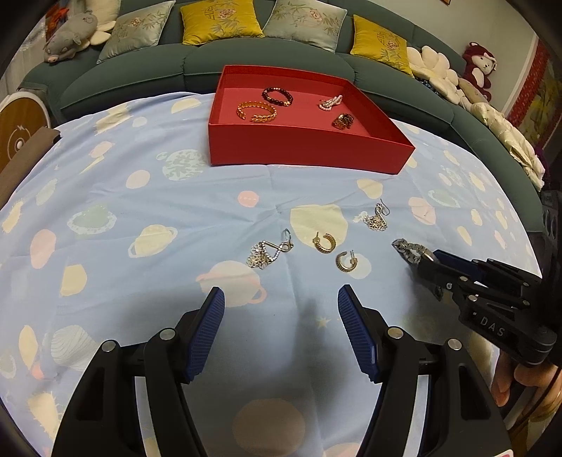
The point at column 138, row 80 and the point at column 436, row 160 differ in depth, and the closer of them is the point at column 436, row 160.
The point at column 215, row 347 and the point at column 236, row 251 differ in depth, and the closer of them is the point at column 215, row 347.
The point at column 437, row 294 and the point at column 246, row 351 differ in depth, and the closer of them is the point at column 246, row 351.
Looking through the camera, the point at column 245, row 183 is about 0.204 meters away.
